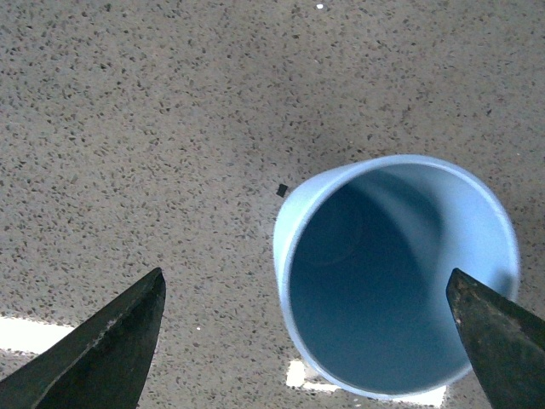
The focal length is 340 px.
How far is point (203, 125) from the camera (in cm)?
19.7
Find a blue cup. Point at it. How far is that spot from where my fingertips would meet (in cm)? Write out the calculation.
Where the fingertips would meet: pixel (302, 281), depth ≈ 10.2 cm
Blue cup: pixel (373, 233), depth ≈ 20.0 cm
Ahead = object depth - fingertip depth = 20.0 - 10.2 = 9.8 cm
Right of the fingertips ≈ 5.0 cm
Down from the fingertips ≈ -0.7 cm
Distance = √(ahead² + right² + down²) = √(9.8² + 5.0² + (-0.7)²) = 11.0 cm
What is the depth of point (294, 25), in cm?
20.0
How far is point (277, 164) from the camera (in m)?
0.204
